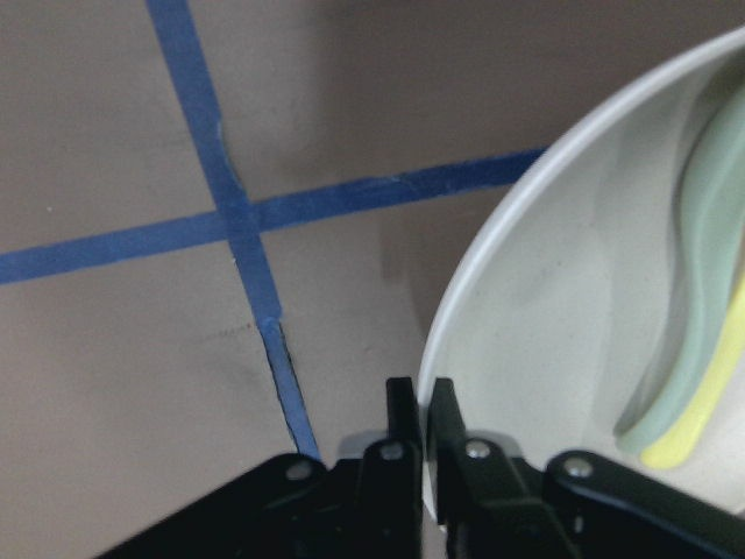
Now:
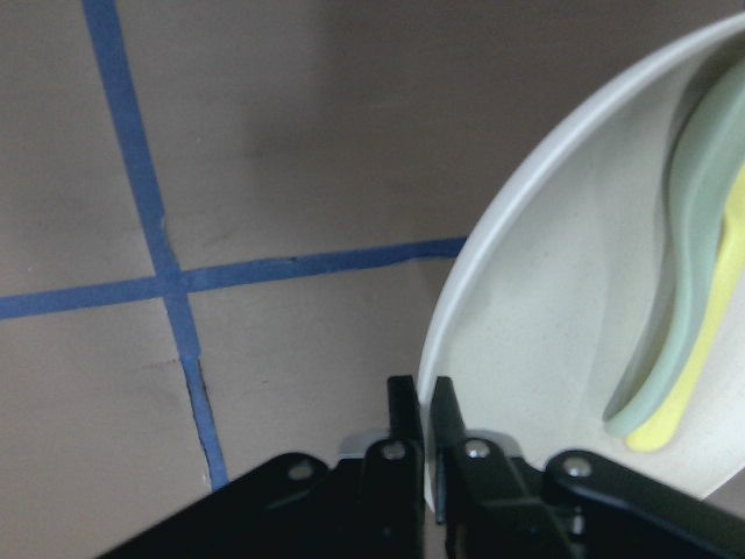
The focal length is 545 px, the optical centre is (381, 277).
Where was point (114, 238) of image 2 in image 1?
[156, 157]
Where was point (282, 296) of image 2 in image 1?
[387, 230]
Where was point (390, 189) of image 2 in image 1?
[543, 57]
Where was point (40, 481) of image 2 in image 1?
[99, 480]
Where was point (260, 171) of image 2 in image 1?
[352, 41]
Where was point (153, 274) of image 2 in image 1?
[212, 207]
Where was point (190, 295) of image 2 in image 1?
[263, 234]
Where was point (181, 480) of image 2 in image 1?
hidden
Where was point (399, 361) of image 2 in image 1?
hidden
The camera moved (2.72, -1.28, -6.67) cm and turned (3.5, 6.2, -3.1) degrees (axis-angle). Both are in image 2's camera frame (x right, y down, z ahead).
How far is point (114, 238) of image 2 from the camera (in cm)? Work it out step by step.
Same point in image 1: (156, 157)
Lens distortion: small
Without the rotation = (156, 157) rotated by (-3.5, -6.2, 3.1) degrees = (93, 172)
Shift in y = 172 - 238 = -66 px
Pixels from centre = 172 - 277 = -105 px
Depth = (focal length * move down - pixels from centre * move ahead) / shift = (545 * (-1.28) - (-105) * (-6.67)) / (-66) = (-697.6 - 700.35) / (-66) = -1397.95 / (-66) = 21.2 cm
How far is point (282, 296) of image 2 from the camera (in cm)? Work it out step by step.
Same point in image 1: (387, 230)
Lens distortion: small
Without the rotation = (387, 230) rotated by (-3.5, -6.2, 3.1) degrees = (330, 262)
Shift in x = 330 - 282 = 48 px
Pixels from centre = 330 - 381 = -51 px
Depth = (focal length * move right - pixels from centre * move ahead) / shift = (545 * 2.72 - (-51) * (-6.67)) / 48 = (1482.4 - 340.17) / 48 = 1142.23 / 48 = 23.8 cm
